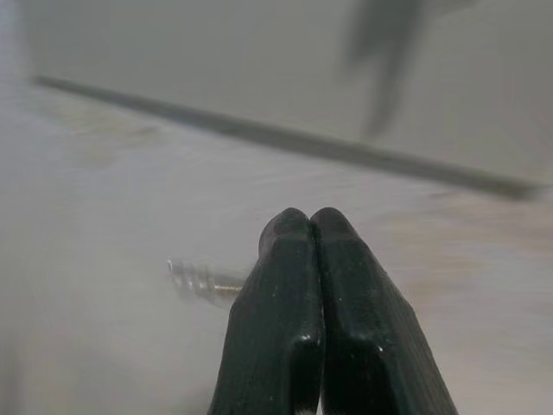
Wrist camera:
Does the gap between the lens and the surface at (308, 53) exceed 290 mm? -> no
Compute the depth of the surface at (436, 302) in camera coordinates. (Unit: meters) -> 0.181 m.
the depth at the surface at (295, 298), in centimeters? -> I'd estimate 6.1 cm.
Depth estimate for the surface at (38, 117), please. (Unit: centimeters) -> Somewhere near 26.4 cm.
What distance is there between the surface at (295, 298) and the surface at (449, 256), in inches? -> About 5.4 in, straight-line.
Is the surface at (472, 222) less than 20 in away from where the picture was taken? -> yes
